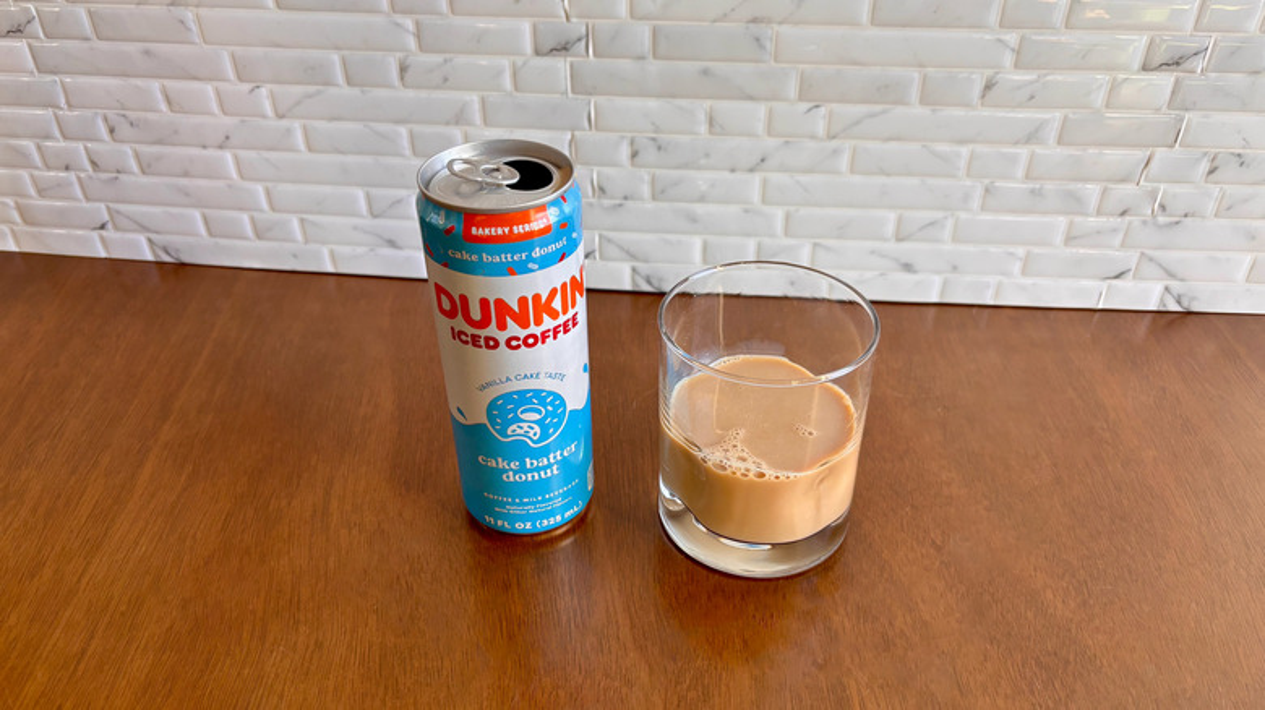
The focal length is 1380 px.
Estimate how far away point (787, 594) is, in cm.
56.0
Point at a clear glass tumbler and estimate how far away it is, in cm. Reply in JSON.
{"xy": [763, 414], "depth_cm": 53.9}
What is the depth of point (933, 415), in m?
0.655
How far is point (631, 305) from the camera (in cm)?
75.1
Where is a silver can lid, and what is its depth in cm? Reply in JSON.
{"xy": [495, 175], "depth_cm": 50.7}
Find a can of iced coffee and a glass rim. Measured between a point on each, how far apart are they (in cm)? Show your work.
Can of iced coffee: pixel (511, 328), depth: about 51.2 cm
Glass rim: pixel (766, 380), depth: about 51.7 cm
Difference across the image: about 9.7 cm
Depth difference = 51.7 - 51.2 = 0.5 cm
Total distance = sqrt(difference across the image^2 + depth difference^2) = sqrt(9.7^2 + 0.5^2) = 9.7 cm
